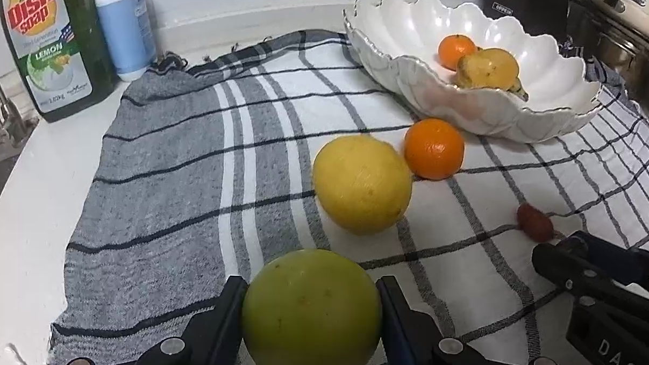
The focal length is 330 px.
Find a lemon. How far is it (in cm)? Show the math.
Location: (363, 182)
Endpoints: (325, 145), (398, 219)
Size in pixels = sqrt((398 - 325)**2 + (219 - 145)**2) = 104 px
Physical size ~ 5.8 cm
Distance = focal length * physical size / size in pixels = 330 * 5.8 / 104 = 18.4 cm
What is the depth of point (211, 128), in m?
0.28
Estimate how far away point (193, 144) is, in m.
0.26
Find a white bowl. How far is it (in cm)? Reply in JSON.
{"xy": [396, 36], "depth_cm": 36.4}
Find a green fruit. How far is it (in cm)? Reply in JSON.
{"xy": [313, 306], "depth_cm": 8.8}
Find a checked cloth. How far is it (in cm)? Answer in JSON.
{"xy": [202, 192], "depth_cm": 22.5}
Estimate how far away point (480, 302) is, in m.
0.17
